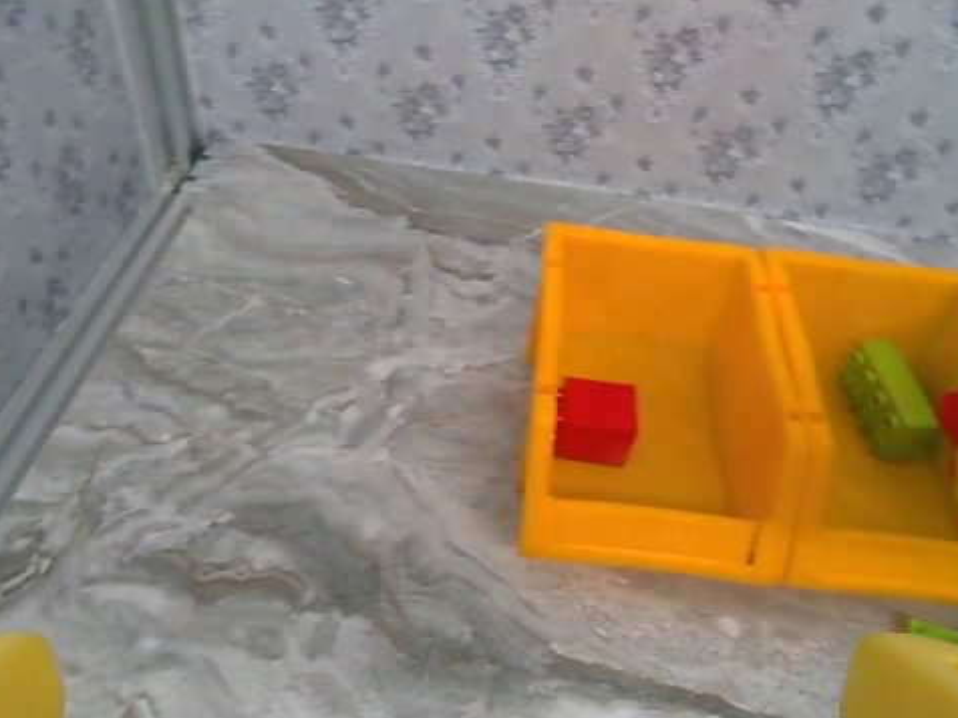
> For the orange bin at x=667, y=318 to be kept by the crop, which half of the frame should be trimmed off, right or left?
Left.
> Would recording the width of the orange bin at x=667, y=318 in place of the width of the lime green lego at x=892, y=405 overestimate or underestimate the true width of the lime green lego at x=892, y=405?
Overestimate.
